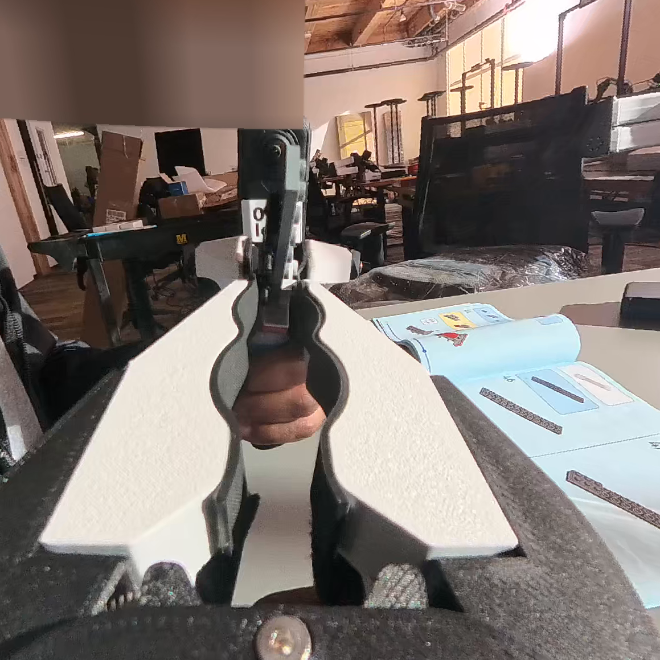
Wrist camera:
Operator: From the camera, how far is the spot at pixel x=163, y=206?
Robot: That's 2.408 m.
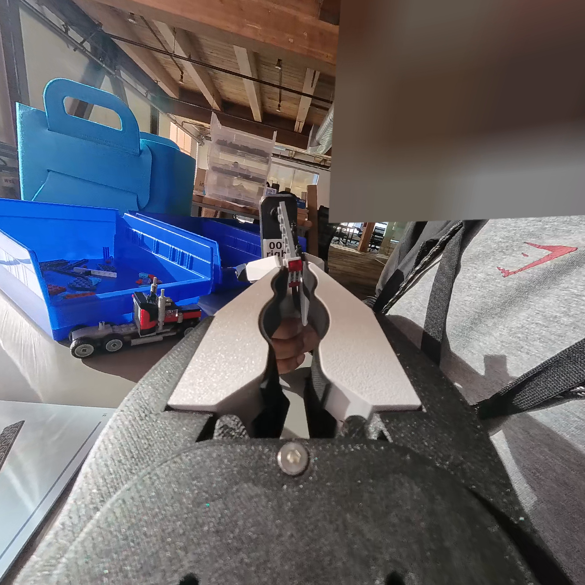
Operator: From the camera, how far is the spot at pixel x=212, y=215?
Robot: That's 3.088 m.
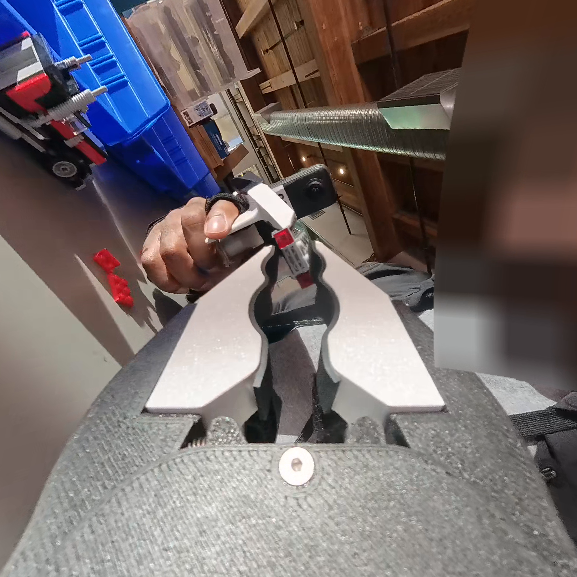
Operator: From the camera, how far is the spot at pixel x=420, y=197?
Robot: That's 4.051 m.
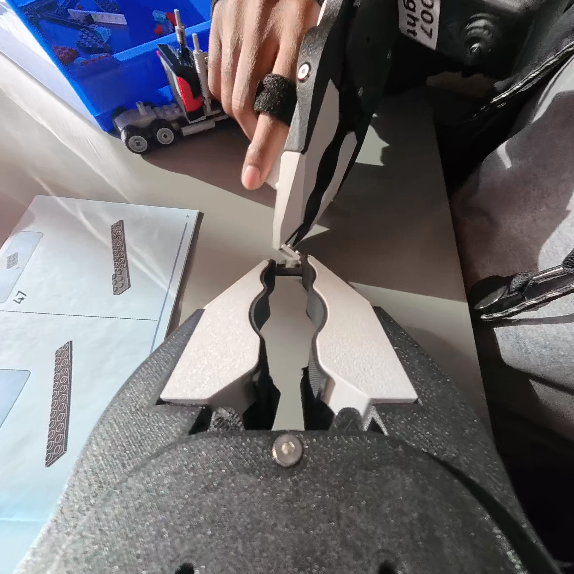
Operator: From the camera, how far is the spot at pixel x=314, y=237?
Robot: That's 0.201 m.
